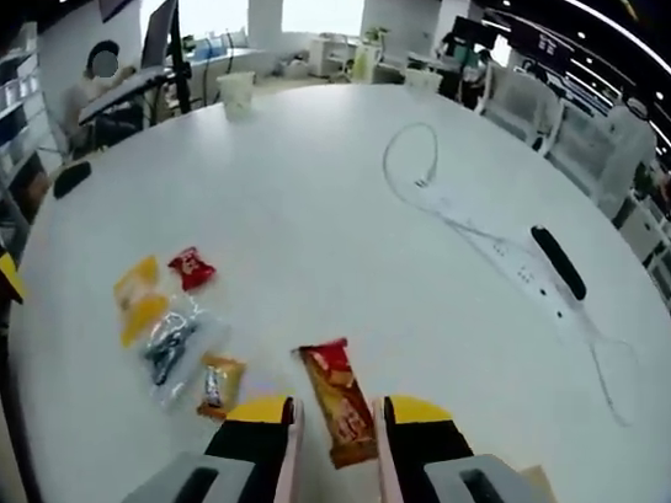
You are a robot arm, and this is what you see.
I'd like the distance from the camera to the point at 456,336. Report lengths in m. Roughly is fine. Maybe 0.18 m.
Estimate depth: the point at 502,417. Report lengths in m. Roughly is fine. 0.14 m.
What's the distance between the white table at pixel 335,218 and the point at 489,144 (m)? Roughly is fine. Looks like 0.47 m.
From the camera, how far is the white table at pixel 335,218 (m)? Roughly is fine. I'd say 0.25 m.
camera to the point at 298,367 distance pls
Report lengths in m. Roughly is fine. I'd estimate 0.16 m.
